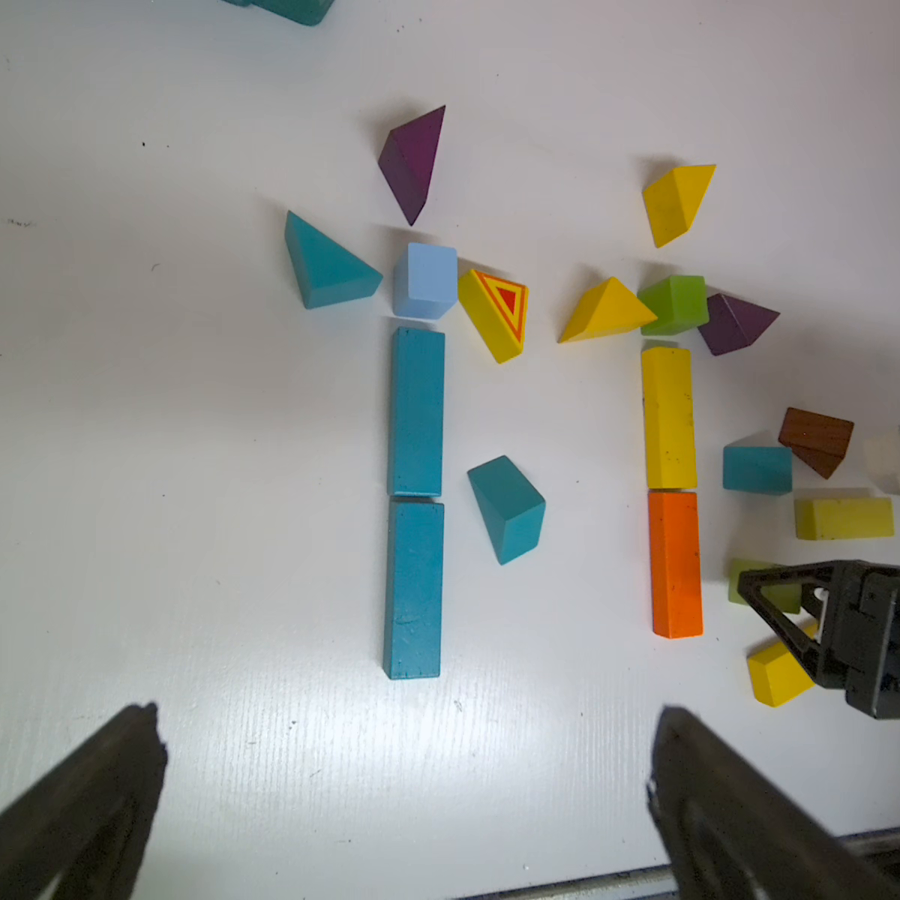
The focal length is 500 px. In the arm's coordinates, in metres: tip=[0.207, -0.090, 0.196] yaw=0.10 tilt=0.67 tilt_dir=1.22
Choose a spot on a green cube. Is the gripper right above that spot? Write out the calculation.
Green cube: pixel (675, 298)
Spot straight below the gripper: (294, 593)
Error right in the image ~ 0.236 m
Error up in the image ~ 0.170 m
Image right, in the arm's axes = (cos(yaw), sin(yaw)) = (cos(0.10), sin(0.10)) = (0.995, 0.100)
Image up, in the arm's axes = (-sin(yaw), cos(yaw)) = (-0.100, 0.995)
Move = error right * image right + error up * image up = 0.236 * (0.995, 0.100) + 0.170 * (-0.100, 0.995) = (0.218, 0.193) m
New position = tip + move = (0.207, -0.090) + (0.218, 0.193) = (0.425, 0.103) m
Distance to move = sqrt(0.218**2 + 0.193**2) = 0.291 m
Lined up (within 0.02 m)? 0.291 >= 0.02, so no
